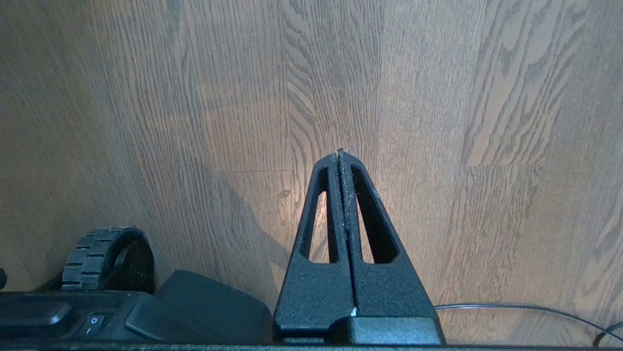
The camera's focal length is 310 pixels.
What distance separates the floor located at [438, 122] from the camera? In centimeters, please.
43.4 centimeters.

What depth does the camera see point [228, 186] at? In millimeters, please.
490 millimeters.

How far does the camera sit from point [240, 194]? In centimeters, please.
49.4 centimeters.

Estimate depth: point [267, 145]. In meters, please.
0.460 meters.

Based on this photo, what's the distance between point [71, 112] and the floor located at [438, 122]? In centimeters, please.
52.2 centimeters.

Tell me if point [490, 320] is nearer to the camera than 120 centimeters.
Yes.

